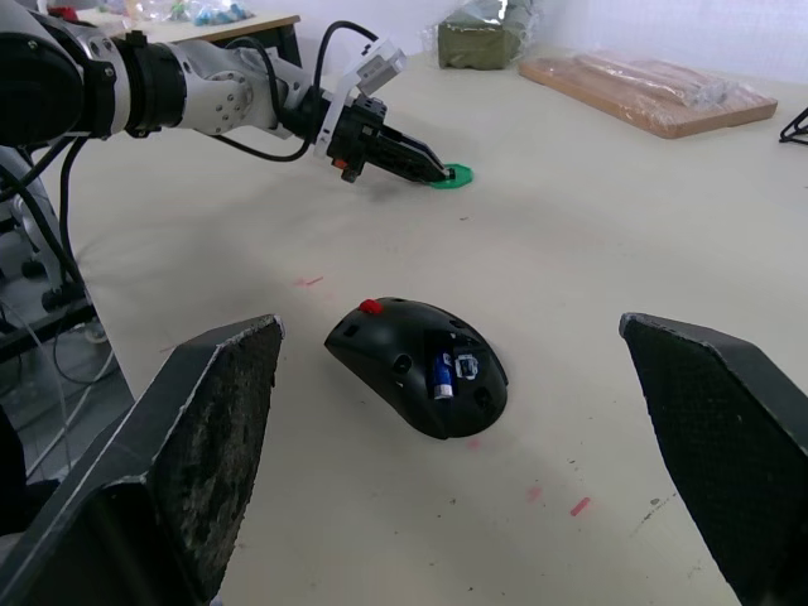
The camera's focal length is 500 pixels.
Q1. Is the glossy black curved mouse cover near (408,347) supposed to come closer to the camera or go farther from the camera to get to the green disc near (463,176)?
A1. Farther.

Q2. Is the glossy black curved mouse cover near (408,347) too wide for the robot's fingers, which open to 0.1 meters?
A2. No.

Q3. In comparison to the blue battery near (442,365), how is the green disc near (463,176) placed relative to the camera: closer or farther?
A3. Farther.

Q4. In screen terms, is the green disc near (463,176) up or down from the glossy black curved mouse cover near (408,347)?
A4. Up.

Q5. Moving the blue battery near (442,365) toward the green disc near (463,176): up or down, as seen in the picture?
A5. Up.

